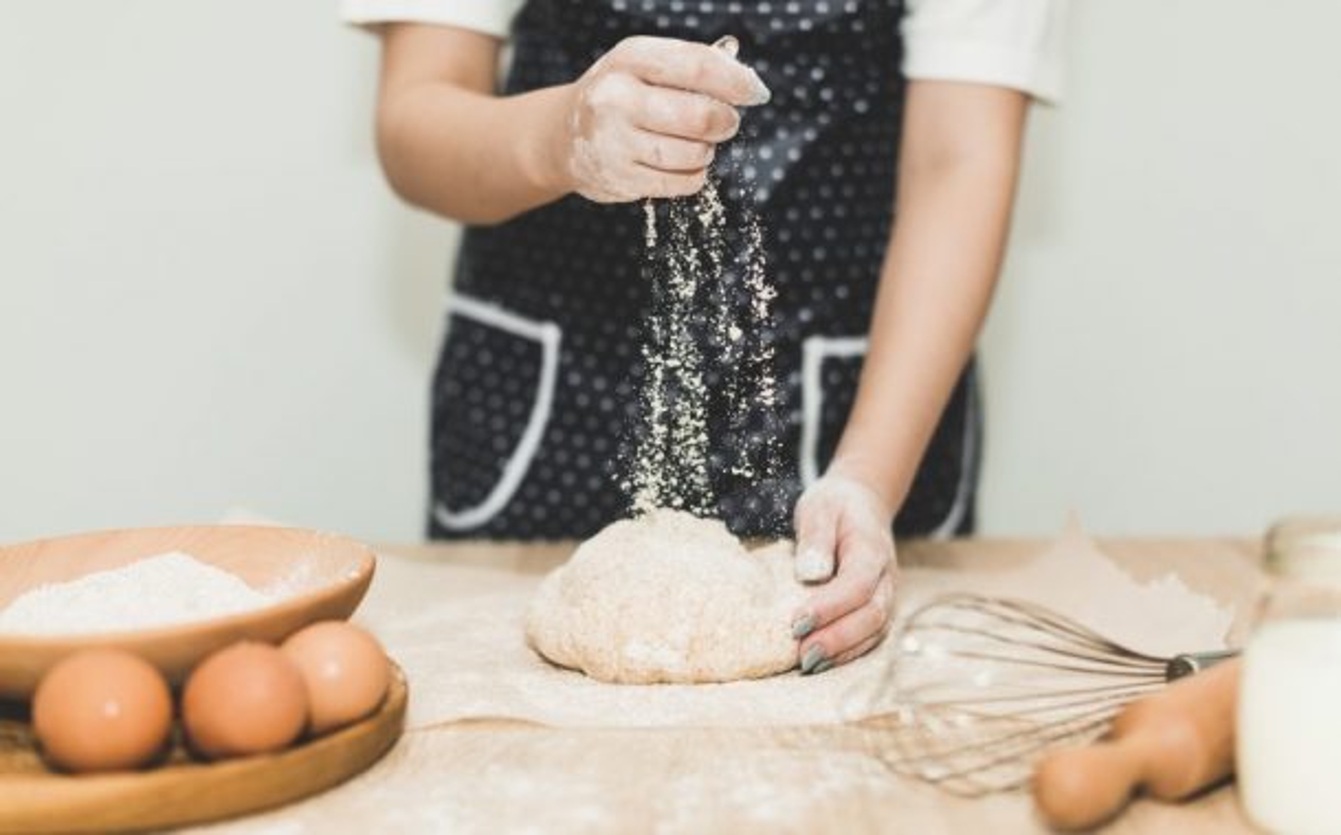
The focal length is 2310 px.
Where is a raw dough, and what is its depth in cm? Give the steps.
Pixel: (669, 605)
Edge pixels: (530, 607), (803, 598)
Size in the image = √((803 − 530)² + (607 − 598)²) = 273 px
Actual size ≈ 13.2 cm
Depth = focal length × actual size / size in the image = 2310 × 13.2 / 273 = 111.7 cm
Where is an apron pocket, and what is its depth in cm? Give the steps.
Pixel: (489, 409)
Edge pixels: (467, 528), (506, 310)
Size in the image = √((506 − 467)² + (528 − 310)²) = 221 px
Actual size ≈ 13.7 cm
Depth = focal length × actual size / size in the image = 2310 × 13.7 / 221 = 143.2 cm
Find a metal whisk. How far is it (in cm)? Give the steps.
Pixel: (1005, 691)
Edge pixels: (869, 721), (1225, 651)
Size in the image = √((1225 − 869)² + (721 − 651)²) = 363 px
Actual size ≈ 16.8 cm
Depth = focal length × actual size / size in the image = 2310 × 16.8 / 363 = 106.9 cm
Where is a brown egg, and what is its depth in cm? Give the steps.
Pixel: (102, 713)
Edge pixels: (34, 717), (170, 706)
Size in the image = √((170 − 34)² + (717 − 706)²) = 136 px
Actual size ≈ 5.4 cm
Depth = focal length × actual size / size in the image = 2310 × 5.4 / 136 = 91.7 cm
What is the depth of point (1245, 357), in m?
1.737
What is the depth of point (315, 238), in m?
1.753
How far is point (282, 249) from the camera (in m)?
1.751
